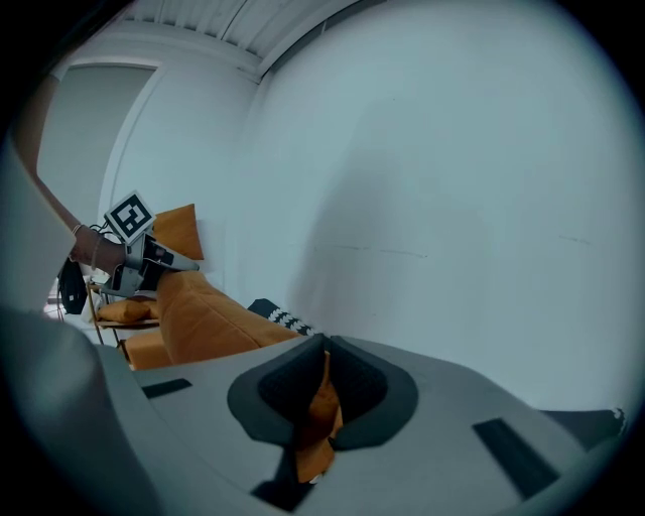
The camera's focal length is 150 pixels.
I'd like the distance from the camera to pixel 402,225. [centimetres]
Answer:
33.7
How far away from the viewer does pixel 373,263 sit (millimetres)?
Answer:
385
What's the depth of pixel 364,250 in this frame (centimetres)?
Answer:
40.3
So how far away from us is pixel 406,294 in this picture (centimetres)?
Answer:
32.8
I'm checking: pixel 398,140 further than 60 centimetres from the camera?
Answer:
nope
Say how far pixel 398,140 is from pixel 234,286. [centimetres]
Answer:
134.4
